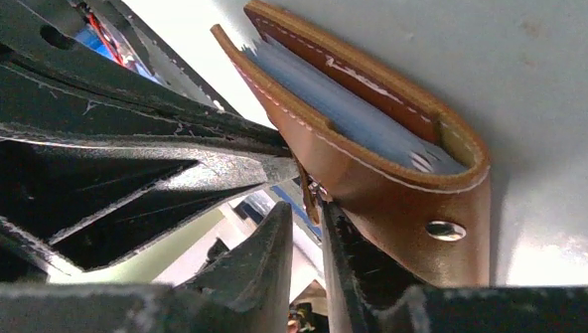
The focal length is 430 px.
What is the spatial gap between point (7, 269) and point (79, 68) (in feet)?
0.232

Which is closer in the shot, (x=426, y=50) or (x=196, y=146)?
(x=426, y=50)

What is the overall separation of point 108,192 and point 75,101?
3.5 centimetres

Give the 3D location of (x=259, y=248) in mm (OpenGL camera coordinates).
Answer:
(-8, -19, -99)

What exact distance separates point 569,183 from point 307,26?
5.8cm

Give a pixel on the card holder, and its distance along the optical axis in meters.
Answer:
(382, 171), 0.081 meters

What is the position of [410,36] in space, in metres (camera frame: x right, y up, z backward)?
(0.018, 0.020, -0.066)

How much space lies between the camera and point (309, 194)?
0.138 m

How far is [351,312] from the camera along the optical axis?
0.201ft

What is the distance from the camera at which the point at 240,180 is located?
148mm

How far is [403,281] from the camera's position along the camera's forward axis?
7.9cm

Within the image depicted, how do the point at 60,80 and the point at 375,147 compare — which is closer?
the point at 375,147

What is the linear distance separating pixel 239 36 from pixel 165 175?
0.166ft

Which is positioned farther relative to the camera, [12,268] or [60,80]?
[12,268]

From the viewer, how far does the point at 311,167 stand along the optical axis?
0.107 metres

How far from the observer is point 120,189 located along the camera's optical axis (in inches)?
5.37

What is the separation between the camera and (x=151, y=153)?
12.7 cm

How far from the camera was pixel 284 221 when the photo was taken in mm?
122
